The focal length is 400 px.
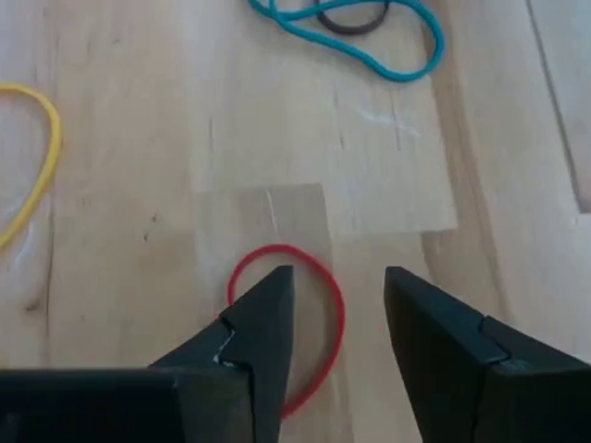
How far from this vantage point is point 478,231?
0.433 feet

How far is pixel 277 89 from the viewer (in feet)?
0.46

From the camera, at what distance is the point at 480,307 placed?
127mm

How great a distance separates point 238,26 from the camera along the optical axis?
14.6 cm

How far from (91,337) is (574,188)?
0.17 metres

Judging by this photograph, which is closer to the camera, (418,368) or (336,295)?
(418,368)

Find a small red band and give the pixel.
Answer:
(341,313)

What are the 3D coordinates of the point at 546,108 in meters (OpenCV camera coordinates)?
(0.091, -0.041, 0.142)

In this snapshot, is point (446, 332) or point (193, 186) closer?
point (446, 332)

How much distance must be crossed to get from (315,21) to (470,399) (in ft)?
0.44

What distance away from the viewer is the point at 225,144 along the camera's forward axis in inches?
5.39

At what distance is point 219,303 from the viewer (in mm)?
126

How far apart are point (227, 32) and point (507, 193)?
0.376ft

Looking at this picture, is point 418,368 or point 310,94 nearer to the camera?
point 418,368

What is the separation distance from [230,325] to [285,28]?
115mm

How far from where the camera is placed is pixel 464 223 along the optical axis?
0.13m

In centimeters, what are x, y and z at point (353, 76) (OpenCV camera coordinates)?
(2.1, -5.2, 14.3)

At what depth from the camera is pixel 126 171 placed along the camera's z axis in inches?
5.29
